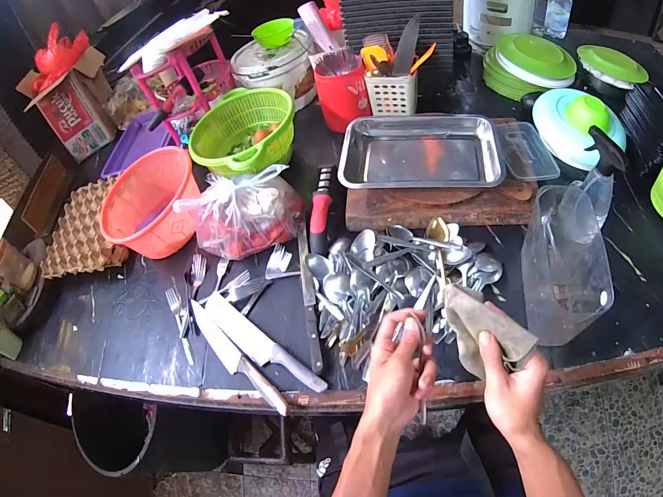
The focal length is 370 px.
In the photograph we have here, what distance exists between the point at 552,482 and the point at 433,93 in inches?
35.13

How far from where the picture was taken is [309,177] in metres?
0.890

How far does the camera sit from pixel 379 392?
376mm

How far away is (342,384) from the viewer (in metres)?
0.548

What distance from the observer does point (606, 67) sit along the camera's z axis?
0.696 m

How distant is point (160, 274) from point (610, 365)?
902 mm

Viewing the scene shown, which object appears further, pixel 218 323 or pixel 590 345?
pixel 218 323

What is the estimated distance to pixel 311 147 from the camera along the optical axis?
1003 mm

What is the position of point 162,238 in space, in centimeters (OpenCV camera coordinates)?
(-35.9, -2.4, 71.4)

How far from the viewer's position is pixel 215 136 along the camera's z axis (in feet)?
2.749

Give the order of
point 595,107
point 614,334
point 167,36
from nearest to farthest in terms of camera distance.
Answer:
point 614,334, point 595,107, point 167,36

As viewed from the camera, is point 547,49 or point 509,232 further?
point 547,49

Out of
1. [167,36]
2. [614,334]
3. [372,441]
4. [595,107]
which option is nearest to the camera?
[372,441]

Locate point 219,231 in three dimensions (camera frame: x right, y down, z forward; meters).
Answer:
(-0.211, -0.032, 0.664)

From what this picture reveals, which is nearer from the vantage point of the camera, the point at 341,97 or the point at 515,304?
the point at 515,304

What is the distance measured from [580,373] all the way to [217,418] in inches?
44.21

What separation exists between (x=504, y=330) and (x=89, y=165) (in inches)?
55.43

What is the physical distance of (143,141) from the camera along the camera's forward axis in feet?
3.641

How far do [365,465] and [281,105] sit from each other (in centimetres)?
76.6

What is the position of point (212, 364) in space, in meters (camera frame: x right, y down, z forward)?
(-0.221, 0.203, 0.611)

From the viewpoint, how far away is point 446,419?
1.214 meters

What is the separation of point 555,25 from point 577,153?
0.682m

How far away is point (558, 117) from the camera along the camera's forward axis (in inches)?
25.89
